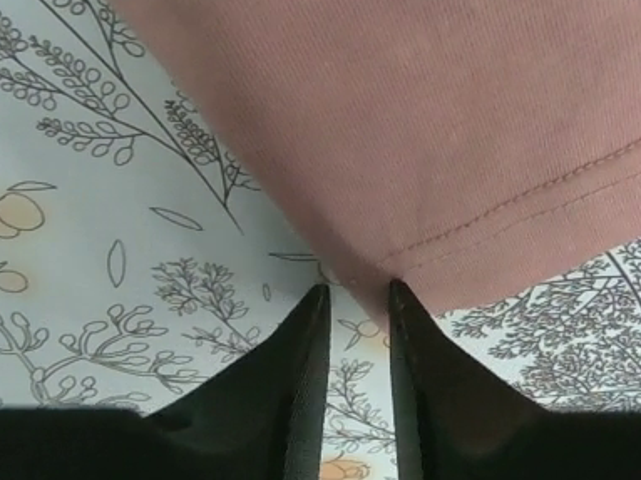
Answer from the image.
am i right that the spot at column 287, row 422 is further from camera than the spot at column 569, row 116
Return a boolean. false
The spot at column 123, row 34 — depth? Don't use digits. eleven centimetres
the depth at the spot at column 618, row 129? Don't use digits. twelve centimetres
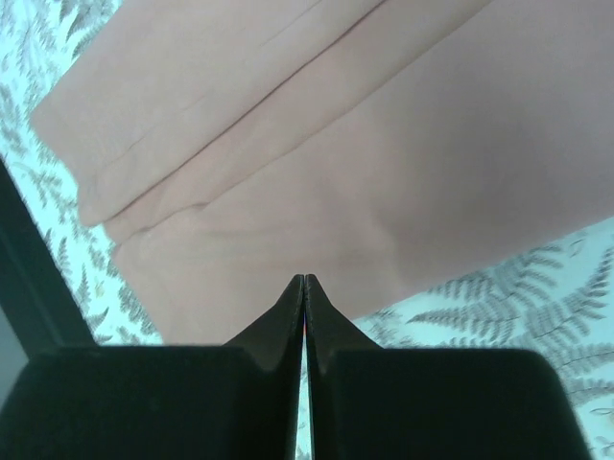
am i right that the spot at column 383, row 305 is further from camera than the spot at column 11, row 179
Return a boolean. false
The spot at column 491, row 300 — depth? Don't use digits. nineteen centimetres
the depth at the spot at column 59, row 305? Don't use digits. thirty-five centimetres
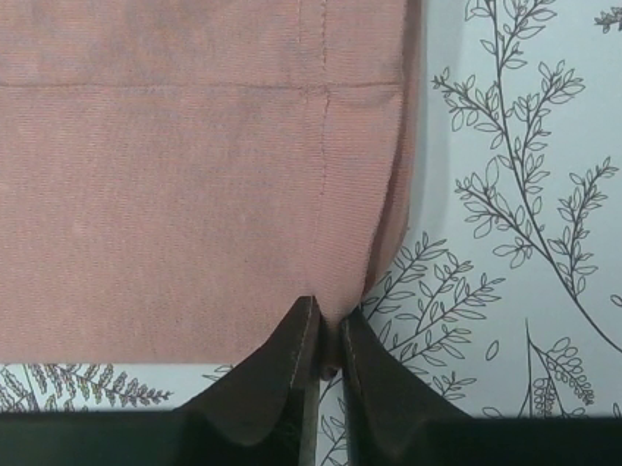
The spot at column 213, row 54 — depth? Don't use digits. fifteen centimetres
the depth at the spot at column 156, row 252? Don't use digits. sixteen centimetres
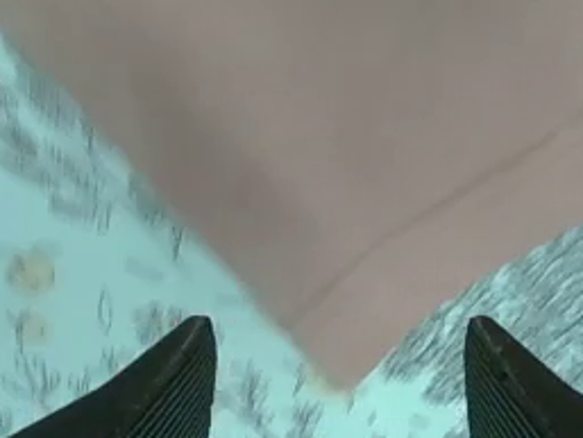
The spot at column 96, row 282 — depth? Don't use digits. twenty-five centimetres
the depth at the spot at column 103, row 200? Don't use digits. twenty-four centimetres
